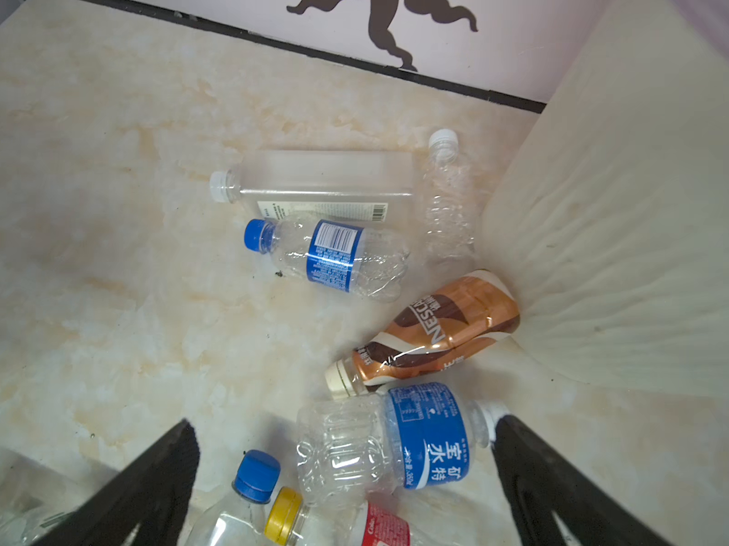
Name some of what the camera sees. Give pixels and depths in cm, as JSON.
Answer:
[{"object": "crumpled blue-label bottle", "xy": [393, 444], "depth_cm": 21.9}, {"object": "brown-label bottle", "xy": [436, 331], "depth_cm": 24.8}, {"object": "bin wall", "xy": [630, 237], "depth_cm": 15.5}]

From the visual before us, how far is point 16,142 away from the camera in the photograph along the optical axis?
34.4 cm

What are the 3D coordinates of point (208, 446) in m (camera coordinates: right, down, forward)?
(-0.136, 0.140, 0.263)

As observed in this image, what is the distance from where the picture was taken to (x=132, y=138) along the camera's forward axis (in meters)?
0.356

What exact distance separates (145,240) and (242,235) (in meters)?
0.104

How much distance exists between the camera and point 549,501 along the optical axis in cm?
7.7

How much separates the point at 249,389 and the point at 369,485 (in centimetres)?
13.1

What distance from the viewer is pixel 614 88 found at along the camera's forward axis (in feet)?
0.475

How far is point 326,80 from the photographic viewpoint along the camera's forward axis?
15.76 inches

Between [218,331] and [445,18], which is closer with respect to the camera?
[218,331]

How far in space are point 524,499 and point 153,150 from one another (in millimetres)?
445

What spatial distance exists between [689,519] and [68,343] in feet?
1.825

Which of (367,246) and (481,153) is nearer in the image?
(367,246)

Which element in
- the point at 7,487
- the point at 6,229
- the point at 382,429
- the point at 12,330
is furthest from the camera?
the point at 6,229

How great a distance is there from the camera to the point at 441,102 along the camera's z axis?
397mm

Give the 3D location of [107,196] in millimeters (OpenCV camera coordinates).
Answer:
(-295, -83, 330)

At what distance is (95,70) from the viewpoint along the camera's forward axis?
15.21 inches

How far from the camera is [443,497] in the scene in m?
0.264
